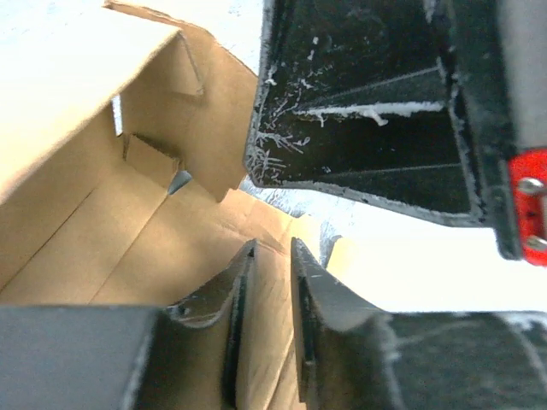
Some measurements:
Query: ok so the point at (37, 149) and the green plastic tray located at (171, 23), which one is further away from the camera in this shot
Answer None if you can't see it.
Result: None
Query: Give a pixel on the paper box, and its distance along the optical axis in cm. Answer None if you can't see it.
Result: (103, 231), 14.9cm
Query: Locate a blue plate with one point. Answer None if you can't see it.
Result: None
